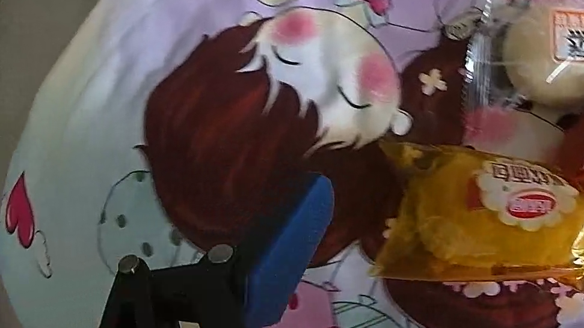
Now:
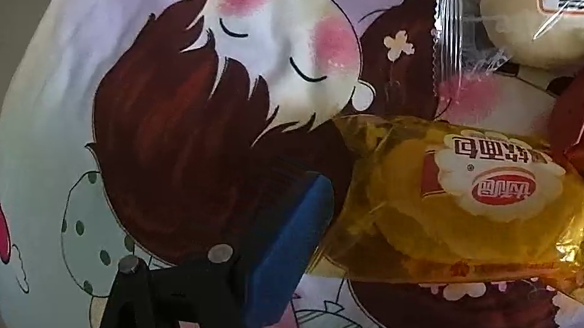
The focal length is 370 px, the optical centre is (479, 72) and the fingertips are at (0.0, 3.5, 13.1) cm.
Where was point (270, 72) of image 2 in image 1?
[320, 98]
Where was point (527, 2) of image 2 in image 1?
[544, 51]
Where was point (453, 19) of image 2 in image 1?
[482, 63]
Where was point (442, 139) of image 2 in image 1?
[481, 164]
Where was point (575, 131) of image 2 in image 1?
[581, 159]
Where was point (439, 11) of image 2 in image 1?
[470, 55]
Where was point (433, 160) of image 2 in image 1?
[476, 182]
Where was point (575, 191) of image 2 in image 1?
out of view
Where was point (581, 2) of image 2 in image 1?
out of view
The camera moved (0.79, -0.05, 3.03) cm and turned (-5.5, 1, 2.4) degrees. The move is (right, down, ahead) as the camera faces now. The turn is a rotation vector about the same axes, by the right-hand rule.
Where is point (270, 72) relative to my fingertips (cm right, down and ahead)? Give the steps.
Match in image 1: (320, 98)
Lens distortion: too large to triangulate
Estimated depth: about 13.9 cm
Right of the camera: about -8.9 cm
Down from the camera: about 0.0 cm
Offset = (right, down, depth) - fingertips = (-8.9, 0.0, 13.9) - (0.0, 3.5, 13.1) = (-8.9, -3.5, 0.8) cm
Is that point where the fingertips would close? no
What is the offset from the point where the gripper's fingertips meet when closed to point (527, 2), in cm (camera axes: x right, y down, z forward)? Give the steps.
Match in image 1: (544, 51)
Lens distortion: too large to triangulate
Estimated depth: about 13.3 cm
Right of the camera = (x - centre x) * depth / focal length = (527 - 479) * 13.3 / 370 = 1.7 cm
Down from the camera = (y - centre y) * depth / focal length = (2 - 72) * 13.3 / 370 = -2.5 cm
Offset = (right, down, depth) - fingertips = (1.7, -2.5, 13.3) - (0.0, 3.5, 13.1) = (1.7, -6.0, 0.2) cm
Is that point where the fingertips would close? no
